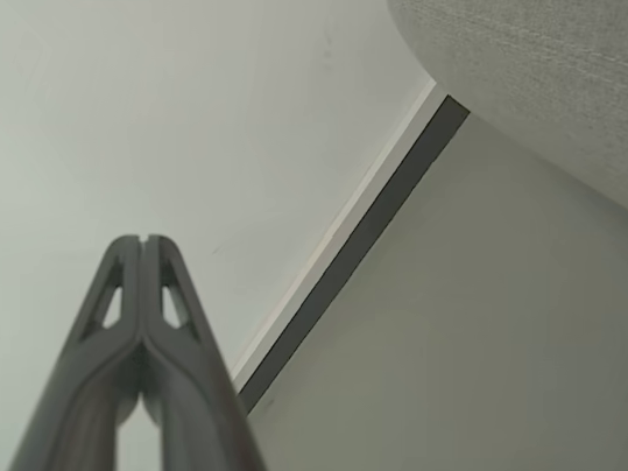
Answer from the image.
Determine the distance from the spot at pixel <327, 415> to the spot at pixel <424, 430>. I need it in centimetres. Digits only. 16.3
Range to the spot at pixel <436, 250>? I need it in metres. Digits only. 0.751
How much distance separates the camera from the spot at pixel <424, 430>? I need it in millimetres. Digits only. 683
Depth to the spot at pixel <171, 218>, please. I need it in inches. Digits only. 27.8
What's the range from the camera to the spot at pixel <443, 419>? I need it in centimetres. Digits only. 66.8
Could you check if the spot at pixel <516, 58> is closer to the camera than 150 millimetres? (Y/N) N
